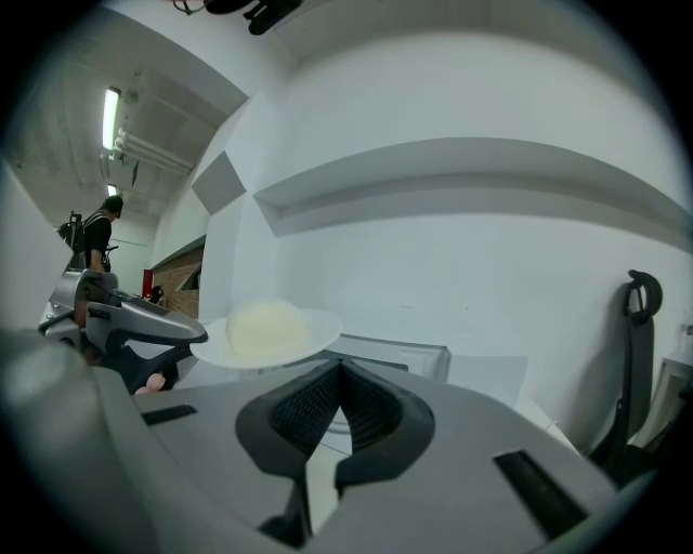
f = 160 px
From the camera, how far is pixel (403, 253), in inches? 19.2 inches.
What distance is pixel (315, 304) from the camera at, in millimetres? 600 millimetres.
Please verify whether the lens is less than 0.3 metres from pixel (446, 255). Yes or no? No.
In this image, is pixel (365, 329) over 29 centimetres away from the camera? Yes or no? Yes.
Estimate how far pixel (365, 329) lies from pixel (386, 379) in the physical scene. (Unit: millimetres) 450 millimetres.
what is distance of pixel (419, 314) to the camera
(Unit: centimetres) 45.0 centimetres.
